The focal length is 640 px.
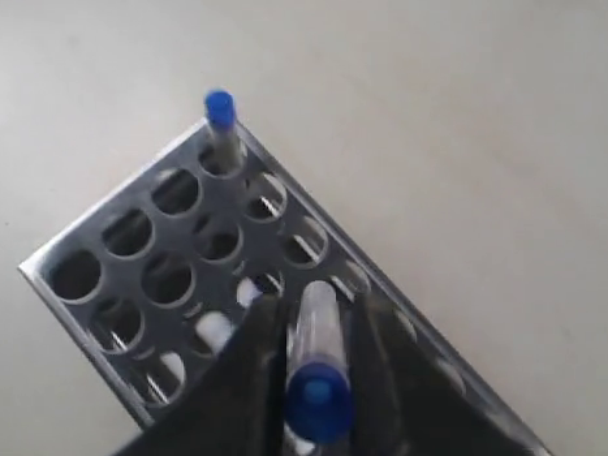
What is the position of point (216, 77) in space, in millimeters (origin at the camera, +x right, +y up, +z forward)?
(-52, 90, 381)

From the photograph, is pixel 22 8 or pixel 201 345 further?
pixel 22 8

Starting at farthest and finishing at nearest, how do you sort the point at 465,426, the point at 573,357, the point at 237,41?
the point at 237,41, the point at 573,357, the point at 465,426

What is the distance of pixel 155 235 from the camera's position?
0.883ft

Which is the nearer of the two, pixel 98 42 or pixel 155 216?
pixel 155 216

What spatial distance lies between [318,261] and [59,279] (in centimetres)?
10.6

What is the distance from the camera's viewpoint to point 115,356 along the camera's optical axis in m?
0.259

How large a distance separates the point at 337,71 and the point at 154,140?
0.116 meters

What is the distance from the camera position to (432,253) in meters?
0.356

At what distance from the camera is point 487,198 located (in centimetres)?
36.2

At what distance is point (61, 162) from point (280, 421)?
30.5 cm

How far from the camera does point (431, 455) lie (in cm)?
7.1

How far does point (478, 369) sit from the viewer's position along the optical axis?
0.341 meters

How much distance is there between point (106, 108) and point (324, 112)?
12.8 cm

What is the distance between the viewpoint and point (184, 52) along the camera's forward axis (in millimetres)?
385

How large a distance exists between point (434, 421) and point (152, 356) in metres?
0.197

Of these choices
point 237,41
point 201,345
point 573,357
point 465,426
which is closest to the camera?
point 465,426

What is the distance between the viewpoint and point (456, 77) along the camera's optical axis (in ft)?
1.246

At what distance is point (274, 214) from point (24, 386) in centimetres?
16.7

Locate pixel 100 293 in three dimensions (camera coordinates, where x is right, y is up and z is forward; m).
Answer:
(-0.081, -0.026, 0.264)

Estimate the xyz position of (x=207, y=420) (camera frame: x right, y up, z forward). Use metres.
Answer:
(-0.011, -0.022, 0.078)

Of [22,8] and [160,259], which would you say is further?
[22,8]

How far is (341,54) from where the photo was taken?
38.4 cm
